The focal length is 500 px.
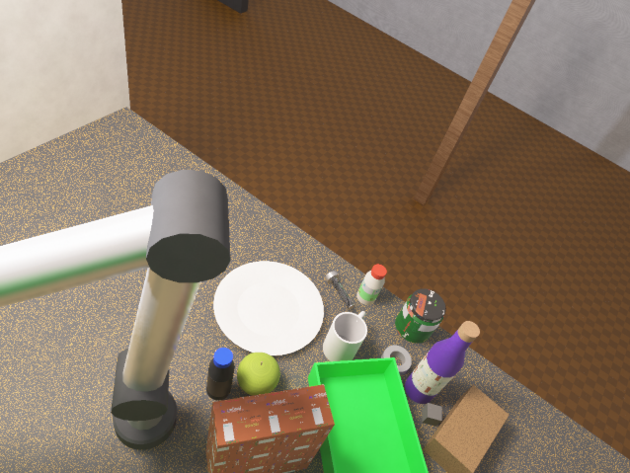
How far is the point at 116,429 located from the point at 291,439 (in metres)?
0.296

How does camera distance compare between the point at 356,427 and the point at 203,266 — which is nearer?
the point at 203,266

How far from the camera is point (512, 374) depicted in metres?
1.998

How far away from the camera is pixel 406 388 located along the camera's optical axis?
963 millimetres

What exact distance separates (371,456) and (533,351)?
4.870 ft

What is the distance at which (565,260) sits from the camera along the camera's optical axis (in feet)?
8.241

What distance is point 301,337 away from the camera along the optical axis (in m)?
0.980

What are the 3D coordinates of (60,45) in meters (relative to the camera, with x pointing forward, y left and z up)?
(1.084, 0.554, 0.416)

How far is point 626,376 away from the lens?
2110mm

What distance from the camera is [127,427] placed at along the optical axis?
0.785 meters

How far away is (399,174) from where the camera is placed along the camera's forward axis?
2.687 meters

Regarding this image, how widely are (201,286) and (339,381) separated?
0.337 m

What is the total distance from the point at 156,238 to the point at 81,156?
88.5 cm

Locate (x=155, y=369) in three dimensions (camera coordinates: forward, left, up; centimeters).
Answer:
(64.1, 20.5, -17.2)

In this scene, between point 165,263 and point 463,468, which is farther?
point 463,468

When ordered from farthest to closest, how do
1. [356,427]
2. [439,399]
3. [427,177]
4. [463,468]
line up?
[427,177] → [439,399] → [356,427] → [463,468]

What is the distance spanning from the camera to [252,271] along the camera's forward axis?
3.478ft

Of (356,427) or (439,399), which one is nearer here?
(356,427)

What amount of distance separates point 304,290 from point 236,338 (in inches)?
7.29

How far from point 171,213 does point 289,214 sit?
1875 millimetres

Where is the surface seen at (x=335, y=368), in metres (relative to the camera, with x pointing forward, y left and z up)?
(0.921, -0.037, -0.245)

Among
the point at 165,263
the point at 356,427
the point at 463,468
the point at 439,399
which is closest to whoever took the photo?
the point at 165,263

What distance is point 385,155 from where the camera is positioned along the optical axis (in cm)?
277.1
